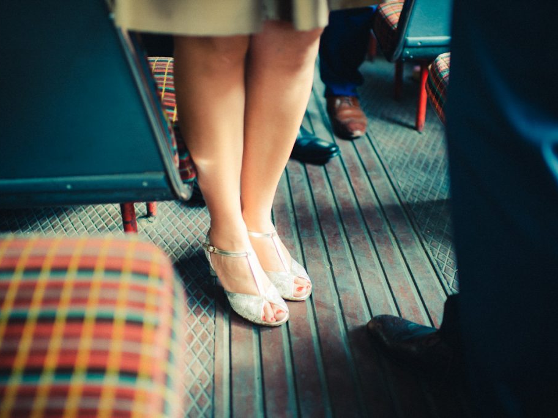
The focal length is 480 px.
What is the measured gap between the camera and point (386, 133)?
1.88 meters

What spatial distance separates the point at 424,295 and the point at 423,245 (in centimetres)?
20

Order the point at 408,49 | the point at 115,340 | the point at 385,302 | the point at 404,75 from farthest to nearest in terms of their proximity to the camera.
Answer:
the point at 404,75
the point at 408,49
the point at 385,302
the point at 115,340

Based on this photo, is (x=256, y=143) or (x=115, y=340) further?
(x=256, y=143)

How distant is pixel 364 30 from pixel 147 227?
107 cm

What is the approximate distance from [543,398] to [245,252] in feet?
2.06

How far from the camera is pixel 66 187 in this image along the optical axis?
2.78 feet

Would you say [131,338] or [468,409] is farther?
[468,409]

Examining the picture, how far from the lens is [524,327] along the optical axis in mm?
639

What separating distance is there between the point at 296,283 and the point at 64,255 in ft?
2.35

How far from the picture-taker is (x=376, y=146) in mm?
1794

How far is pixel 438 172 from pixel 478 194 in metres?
1.06

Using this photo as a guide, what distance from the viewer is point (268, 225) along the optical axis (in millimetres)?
1142

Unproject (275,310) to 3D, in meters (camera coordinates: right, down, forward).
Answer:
(-0.01, 0.23, 1.08)

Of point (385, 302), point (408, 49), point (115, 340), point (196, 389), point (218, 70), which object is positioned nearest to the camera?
point (115, 340)

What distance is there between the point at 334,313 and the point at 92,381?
0.78 meters

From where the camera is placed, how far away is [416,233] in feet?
4.57

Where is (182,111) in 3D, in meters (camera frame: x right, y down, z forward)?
(-0.17, -0.17, 0.85)

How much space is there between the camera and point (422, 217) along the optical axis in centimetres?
146

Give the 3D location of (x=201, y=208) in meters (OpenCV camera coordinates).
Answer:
(-0.24, 0.00, 1.47)

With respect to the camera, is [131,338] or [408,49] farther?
[408,49]

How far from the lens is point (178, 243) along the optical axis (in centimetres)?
133

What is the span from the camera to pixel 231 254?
1071mm
